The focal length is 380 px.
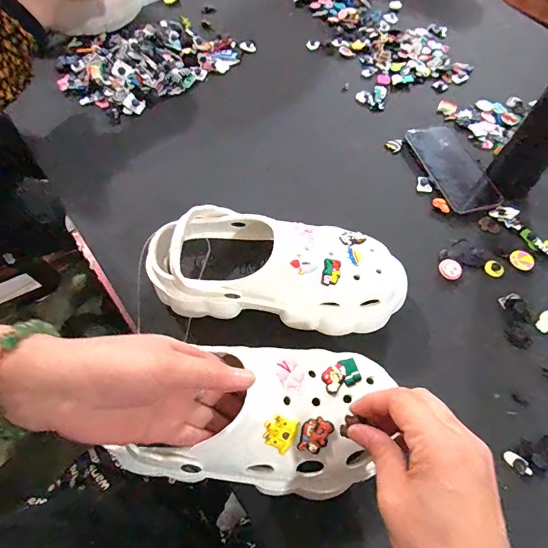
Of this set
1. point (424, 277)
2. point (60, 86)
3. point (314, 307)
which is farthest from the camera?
point (60, 86)

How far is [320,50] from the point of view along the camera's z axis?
0.692m

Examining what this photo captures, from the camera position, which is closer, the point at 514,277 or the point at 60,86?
the point at 514,277

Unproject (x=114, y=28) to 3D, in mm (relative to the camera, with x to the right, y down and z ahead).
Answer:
(-283, -433, 671)

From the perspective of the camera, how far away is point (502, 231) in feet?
1.661

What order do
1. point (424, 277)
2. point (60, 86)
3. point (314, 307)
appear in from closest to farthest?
point (314, 307), point (424, 277), point (60, 86)

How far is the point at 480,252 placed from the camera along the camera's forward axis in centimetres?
48.6

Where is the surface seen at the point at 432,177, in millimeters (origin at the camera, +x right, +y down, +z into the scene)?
(227, -138, 543)

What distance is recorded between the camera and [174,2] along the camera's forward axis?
73.9 cm

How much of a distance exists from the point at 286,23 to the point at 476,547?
0.818 metres

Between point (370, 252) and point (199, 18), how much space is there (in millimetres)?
620

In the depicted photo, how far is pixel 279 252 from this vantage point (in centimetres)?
35.1

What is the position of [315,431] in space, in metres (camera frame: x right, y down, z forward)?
(0.033, 0.125, 0.302)

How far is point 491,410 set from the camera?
39.3 centimetres

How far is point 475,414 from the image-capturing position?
390 millimetres

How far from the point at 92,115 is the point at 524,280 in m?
0.671

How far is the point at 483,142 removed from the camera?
59.3 centimetres

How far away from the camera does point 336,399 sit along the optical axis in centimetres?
31.5

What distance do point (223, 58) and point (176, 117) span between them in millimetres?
165

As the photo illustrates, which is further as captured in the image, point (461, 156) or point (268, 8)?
point (268, 8)

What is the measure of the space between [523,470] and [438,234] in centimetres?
27.4

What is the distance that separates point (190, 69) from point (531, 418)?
26.72 inches

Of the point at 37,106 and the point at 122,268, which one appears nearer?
the point at 122,268
